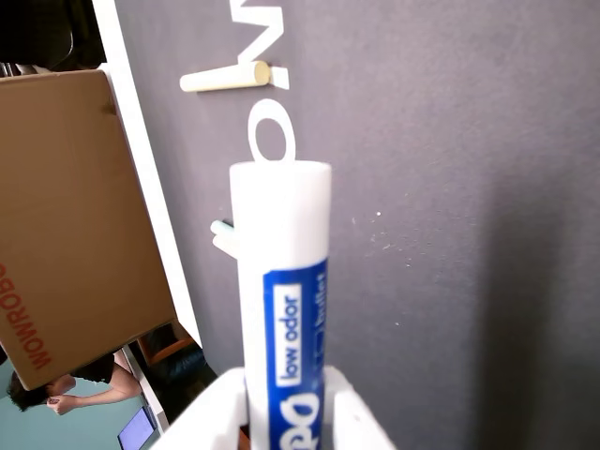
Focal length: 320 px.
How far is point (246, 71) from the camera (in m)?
0.150
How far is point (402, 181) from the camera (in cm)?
11.1
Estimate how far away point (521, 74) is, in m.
0.077
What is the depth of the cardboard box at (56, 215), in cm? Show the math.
True size ≈ 40.1 cm
Endpoints: (17, 77), (97, 358)
Size in the image = √((97 − 17)² + (358 − 77)²) = 292 px
Distance = focal length × true size / size in the image = 320 × 40.1 / 292 = 43.9 cm
